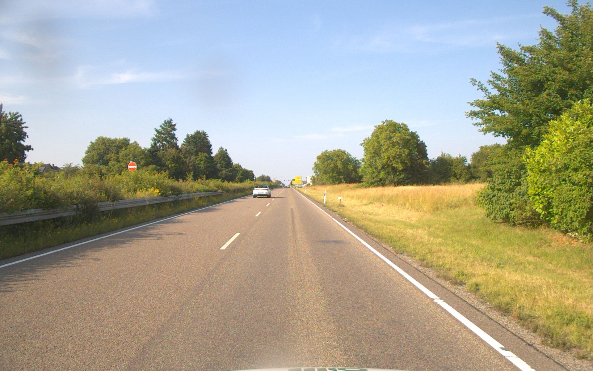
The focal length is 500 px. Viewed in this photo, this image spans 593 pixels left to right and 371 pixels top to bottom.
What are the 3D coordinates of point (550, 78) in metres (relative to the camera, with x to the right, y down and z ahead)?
(8.08, -3.22, 16.17)

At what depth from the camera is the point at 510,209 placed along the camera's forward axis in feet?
53.3

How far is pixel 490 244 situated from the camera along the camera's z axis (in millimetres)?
14140

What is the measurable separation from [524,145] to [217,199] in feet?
94.6

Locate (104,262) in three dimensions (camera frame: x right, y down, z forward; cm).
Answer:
(-384, 149, 972)

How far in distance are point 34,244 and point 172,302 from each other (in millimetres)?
6480

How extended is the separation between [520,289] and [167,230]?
11.9 meters

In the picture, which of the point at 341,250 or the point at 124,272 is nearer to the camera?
the point at 124,272

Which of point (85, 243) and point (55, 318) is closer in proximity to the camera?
point (55, 318)

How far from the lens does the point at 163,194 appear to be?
25424 millimetres

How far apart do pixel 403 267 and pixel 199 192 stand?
28.5 meters

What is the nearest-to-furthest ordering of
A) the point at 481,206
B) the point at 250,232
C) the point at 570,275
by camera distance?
the point at 570,275 < the point at 250,232 < the point at 481,206

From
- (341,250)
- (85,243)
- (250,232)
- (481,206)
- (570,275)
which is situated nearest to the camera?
(570,275)

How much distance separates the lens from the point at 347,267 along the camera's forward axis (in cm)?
945

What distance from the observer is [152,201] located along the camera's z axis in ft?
77.1

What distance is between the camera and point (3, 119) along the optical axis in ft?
147

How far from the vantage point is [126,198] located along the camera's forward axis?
2090 cm

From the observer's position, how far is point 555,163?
11477mm

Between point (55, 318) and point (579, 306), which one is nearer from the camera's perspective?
point (55, 318)

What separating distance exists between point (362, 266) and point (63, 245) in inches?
299

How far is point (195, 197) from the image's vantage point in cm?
3289

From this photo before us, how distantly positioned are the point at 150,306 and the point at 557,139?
12.2 metres

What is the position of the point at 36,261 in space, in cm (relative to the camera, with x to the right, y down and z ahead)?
(-521, 147, 981)
